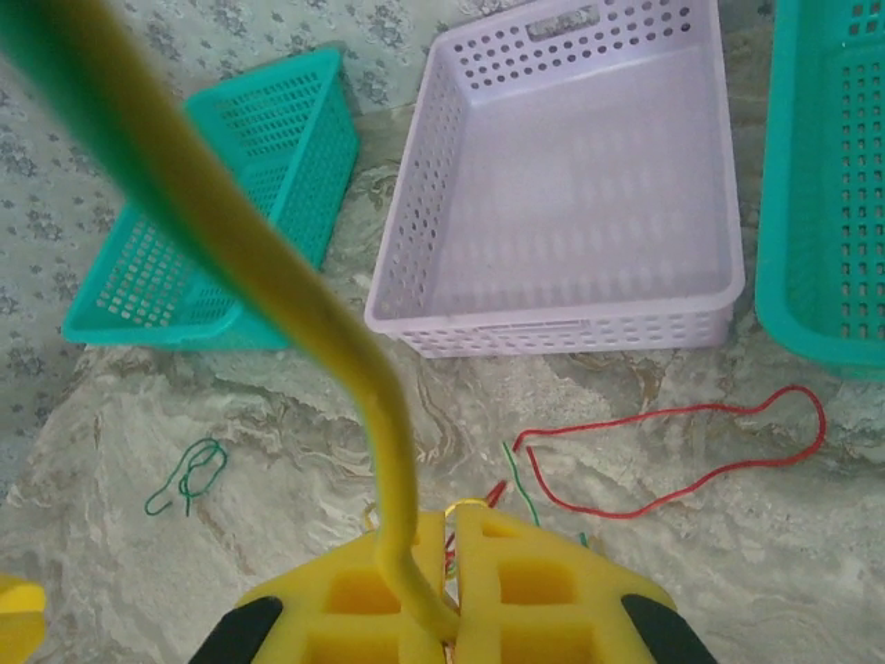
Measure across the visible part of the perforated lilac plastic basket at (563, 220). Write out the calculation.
Real span ≈ 25.7 cm
Opposite edges: (397, 182), (733, 169)
Apparent span = √((733 − 397)² + (182 − 169)²) = 336 px
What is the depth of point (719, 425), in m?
0.345
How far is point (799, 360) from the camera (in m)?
0.341
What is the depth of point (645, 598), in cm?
6.3
